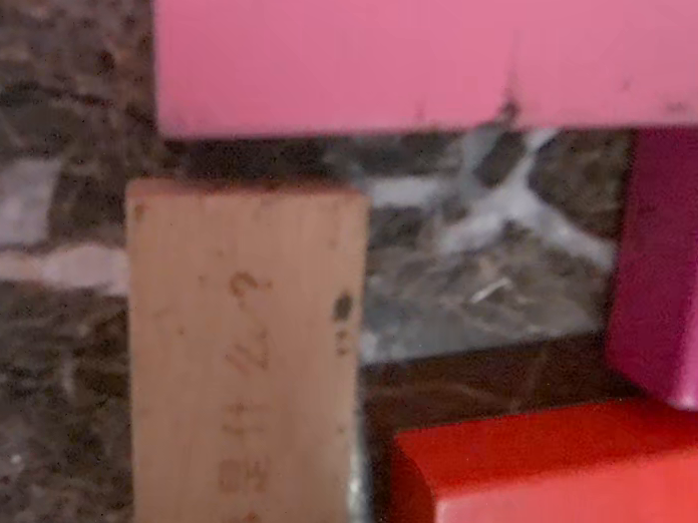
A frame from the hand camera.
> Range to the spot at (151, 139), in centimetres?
7.7 cm
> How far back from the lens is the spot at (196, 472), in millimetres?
72 mm
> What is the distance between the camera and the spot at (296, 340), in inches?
2.8 in
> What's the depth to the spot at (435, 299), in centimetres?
9.2 cm
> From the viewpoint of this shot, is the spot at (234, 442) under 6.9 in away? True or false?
true
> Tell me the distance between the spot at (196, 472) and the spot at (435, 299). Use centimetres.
3.8 cm
